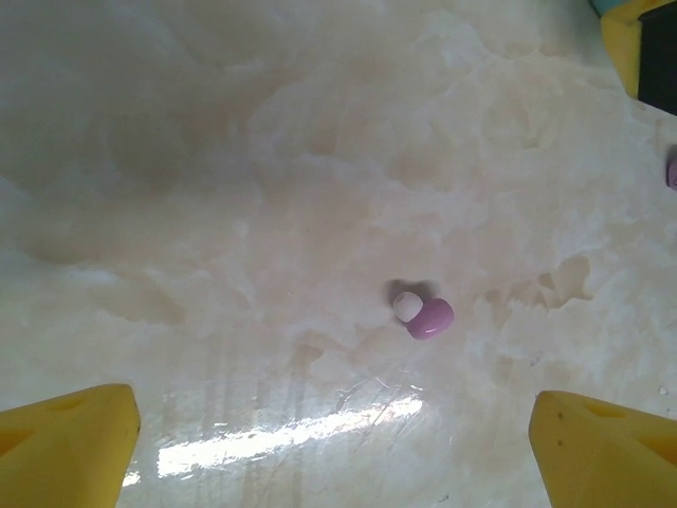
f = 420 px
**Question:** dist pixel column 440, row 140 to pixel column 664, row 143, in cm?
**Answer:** Best guess: 16.3 cm.

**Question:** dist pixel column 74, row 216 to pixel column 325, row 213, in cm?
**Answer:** Best guess: 8.5 cm.

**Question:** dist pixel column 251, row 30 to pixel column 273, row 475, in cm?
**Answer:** Best guess: 16.8 cm.

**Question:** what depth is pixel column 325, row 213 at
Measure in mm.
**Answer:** 162 mm from the camera.

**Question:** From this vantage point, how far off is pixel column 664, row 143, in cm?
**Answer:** Depth: 24.3 cm.

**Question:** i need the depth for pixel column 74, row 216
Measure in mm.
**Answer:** Approximately 129 mm.

